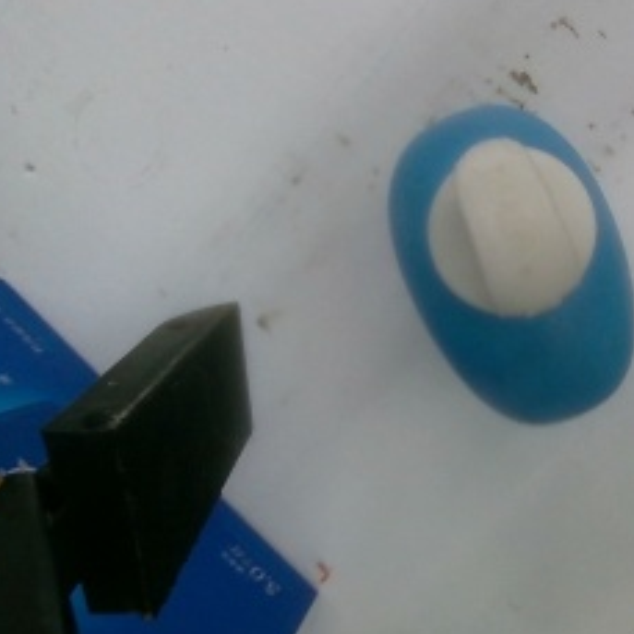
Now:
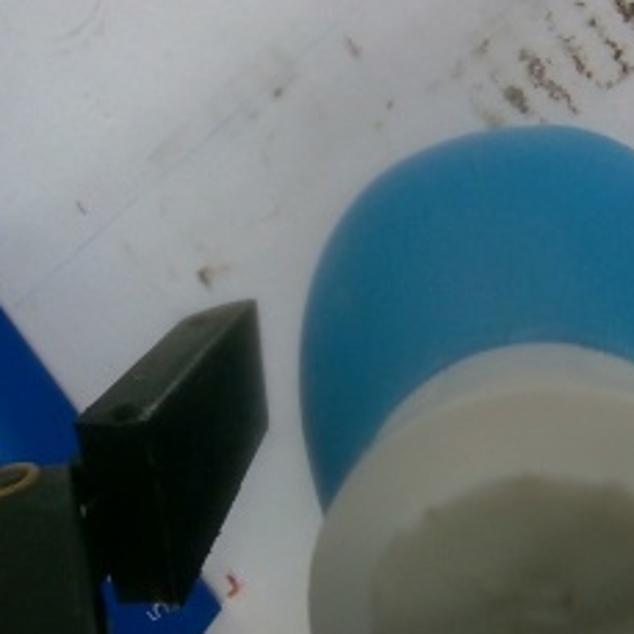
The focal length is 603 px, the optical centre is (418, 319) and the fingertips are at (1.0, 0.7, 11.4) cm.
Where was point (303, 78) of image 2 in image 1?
[312, 168]
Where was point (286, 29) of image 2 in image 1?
[294, 137]
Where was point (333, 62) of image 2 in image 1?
[331, 152]
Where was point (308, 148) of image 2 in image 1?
[324, 213]
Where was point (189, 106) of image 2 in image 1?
[233, 203]
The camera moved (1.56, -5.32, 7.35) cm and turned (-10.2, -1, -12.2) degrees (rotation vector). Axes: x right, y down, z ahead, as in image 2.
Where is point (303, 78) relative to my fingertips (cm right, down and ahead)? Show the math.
Match in image 1: (312, 168)
Lens distortion: small
Corrected for the turn = (312, 168) rotated by (10.2, 1, 12.2) degrees = (364, 29)
Shift in x = 364 − 303 = 61 px
Pixels from centre = 364 − 418 = -54 px
Depth = (focal length × move right − pixels from centre × move ahead) ÷ shift = (603 × 1.56 − (-54) × 7.35) ÷ 61 = (940.68 − (-396.9)) ÷ 61 = 1337.58 ÷ 61 = 21.9 cm
Right of the camera = (x − centre x) × depth ÷ focal length = (303 − 418) × 21.9 ÷ 603 = -4.2 cm
Down from the camera = (y − centre y) × depth ÷ focal length = (78 − 319) × 21.9 ÷ 603 = -8.8 cm
From the fingertips = (right, down, depth) − fingertips = (-4.2, -8.8, 21.9) − (1.0, 0.7, 11.4) = (-5.2, -9.5, 10.5) cm
Between the fingers? no
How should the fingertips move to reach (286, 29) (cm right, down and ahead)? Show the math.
Match in image 1: (294, 137)
Lens distortion: small
Corrected for the turn = (294, 137) rotated by (10.2, 1, 12.2) degrees = (352, -10)
Shift in x = 352 − 286 = 66 px
Pixels from centre = 352 − 418 = -66 px
Depth = (focal length × move right − pixels from centre × move ahead) ÷ shift = (603 × 1.56 − (-66) × 7.35) ÷ 66 = (940.68 − (-485.1)) ÷ 66 = 1425.78 ÷ 66 = 21.6 cm
Right of the camera = (x − centre x) × depth ÷ focal length = (286 − 418) × 21.6 ÷ 603 = -4.7 cm
Down from the camera = (y − centre y) × depth ÷ focal length = (29 − 319) × 21.6 ÷ 603 = -10.4 cm
From the fingertips = (right, down, depth) − fingertips = (-4.7, -10.4, 21.6) − (1.0, 0.7, 11.4) = (-5.7, -11.1, 10.2) cm
Between the fingers? no
